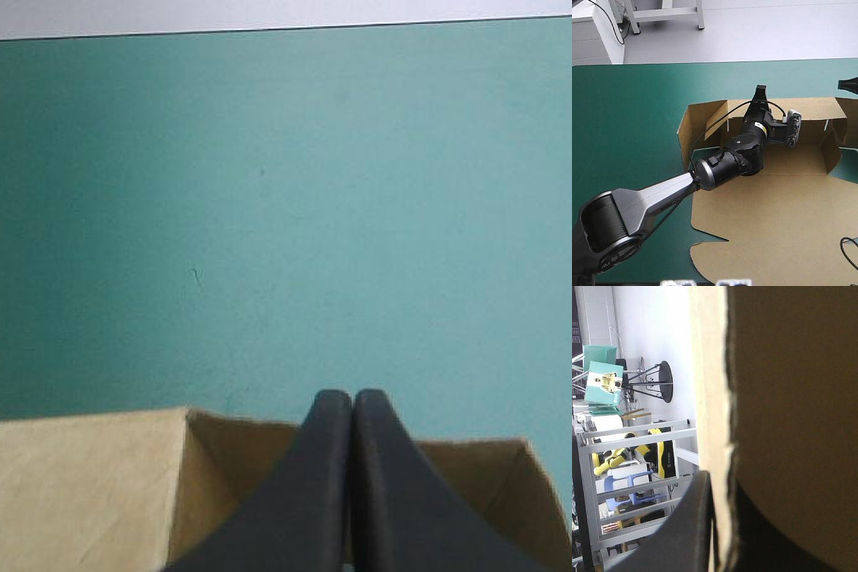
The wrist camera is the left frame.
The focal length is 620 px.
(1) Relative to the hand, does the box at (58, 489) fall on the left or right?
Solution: Left.
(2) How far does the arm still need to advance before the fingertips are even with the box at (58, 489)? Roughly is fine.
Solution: 4 cm.
